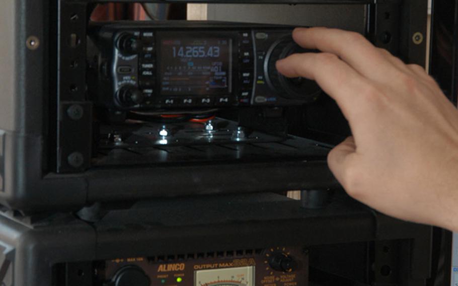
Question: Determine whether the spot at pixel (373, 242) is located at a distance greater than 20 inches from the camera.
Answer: yes

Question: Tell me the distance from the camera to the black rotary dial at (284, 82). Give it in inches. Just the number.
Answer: 34.8

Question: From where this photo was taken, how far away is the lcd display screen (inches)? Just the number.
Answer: 34.2

